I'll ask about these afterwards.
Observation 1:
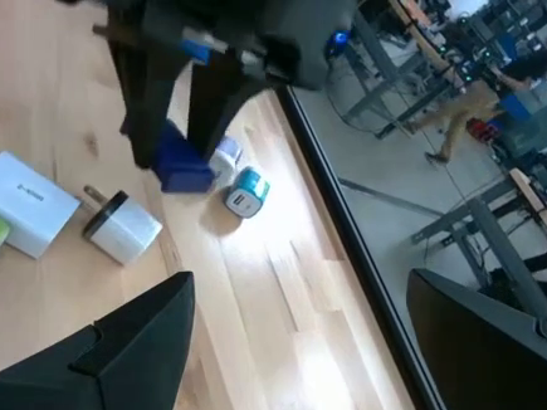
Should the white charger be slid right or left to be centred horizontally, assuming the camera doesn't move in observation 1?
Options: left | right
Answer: right
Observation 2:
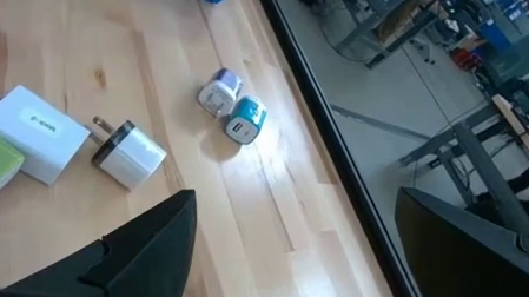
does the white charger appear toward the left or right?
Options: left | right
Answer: left
